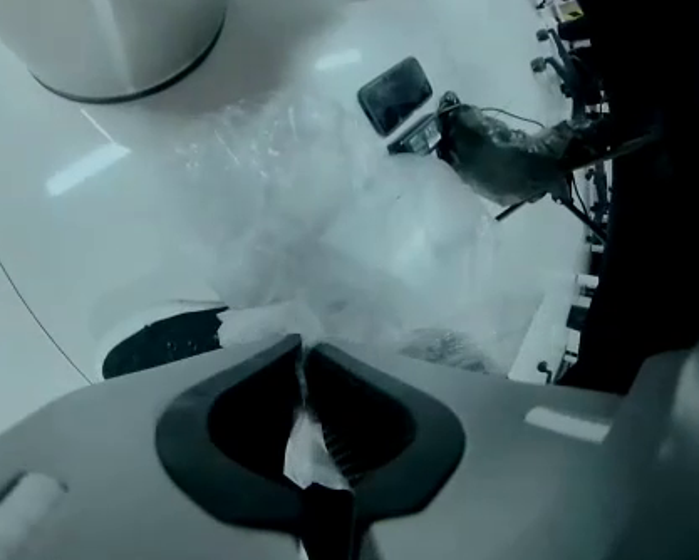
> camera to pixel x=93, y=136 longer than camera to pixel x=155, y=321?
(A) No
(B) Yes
(A)
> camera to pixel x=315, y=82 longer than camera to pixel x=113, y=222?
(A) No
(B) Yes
(B)
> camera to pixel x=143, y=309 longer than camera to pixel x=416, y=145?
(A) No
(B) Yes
(A)
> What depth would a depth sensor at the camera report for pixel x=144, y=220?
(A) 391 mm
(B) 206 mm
(B)
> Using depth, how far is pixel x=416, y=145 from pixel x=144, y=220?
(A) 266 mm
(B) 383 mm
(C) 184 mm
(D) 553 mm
(B)
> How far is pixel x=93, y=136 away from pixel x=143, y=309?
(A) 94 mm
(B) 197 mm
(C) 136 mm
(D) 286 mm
(B)
